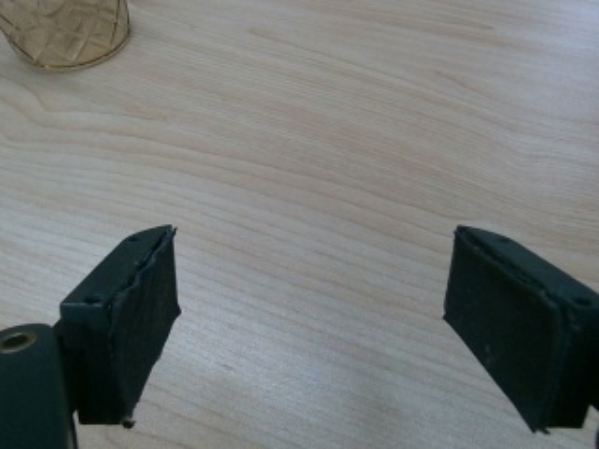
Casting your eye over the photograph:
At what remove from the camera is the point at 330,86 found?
225mm

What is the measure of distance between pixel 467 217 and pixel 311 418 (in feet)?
0.349

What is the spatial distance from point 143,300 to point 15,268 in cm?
12.0

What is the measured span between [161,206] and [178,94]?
0.075 metres

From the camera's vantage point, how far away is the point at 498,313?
0.083 meters

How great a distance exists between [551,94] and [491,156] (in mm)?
64

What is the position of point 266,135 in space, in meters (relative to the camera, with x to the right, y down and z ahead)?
(-0.017, -0.045, 0.204)

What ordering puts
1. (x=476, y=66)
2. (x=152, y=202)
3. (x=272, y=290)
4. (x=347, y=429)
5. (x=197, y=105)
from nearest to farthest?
(x=347, y=429)
(x=272, y=290)
(x=152, y=202)
(x=197, y=105)
(x=476, y=66)

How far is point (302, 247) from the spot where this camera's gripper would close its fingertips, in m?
0.057

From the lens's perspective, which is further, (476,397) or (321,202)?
(321,202)

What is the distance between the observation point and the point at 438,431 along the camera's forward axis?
0.134m

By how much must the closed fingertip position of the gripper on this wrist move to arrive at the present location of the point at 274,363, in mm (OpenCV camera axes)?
(-11, 43, 31)

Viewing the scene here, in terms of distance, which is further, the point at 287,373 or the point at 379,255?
the point at 379,255

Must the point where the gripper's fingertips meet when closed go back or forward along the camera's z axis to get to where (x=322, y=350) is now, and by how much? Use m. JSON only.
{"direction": "forward", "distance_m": 0.034}

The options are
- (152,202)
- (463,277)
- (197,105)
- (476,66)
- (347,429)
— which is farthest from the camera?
(476,66)

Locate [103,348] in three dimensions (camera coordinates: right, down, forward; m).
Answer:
(-0.032, 0.020, 0.064)

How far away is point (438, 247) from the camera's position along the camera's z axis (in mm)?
172

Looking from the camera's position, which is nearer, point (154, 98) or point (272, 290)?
point (272, 290)

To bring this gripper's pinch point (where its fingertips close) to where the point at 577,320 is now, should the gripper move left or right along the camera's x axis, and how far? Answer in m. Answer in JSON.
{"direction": "right", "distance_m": 0.042}

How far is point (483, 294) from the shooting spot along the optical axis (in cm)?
8.8

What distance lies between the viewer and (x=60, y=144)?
0.196m

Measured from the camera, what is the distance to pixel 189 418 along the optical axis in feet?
0.435

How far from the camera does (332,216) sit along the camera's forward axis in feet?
0.586

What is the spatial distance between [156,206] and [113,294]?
11.9 centimetres

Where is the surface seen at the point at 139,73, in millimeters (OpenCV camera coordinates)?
(-91, -86, 227)

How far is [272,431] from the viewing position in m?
0.132

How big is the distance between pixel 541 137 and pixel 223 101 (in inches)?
6.42
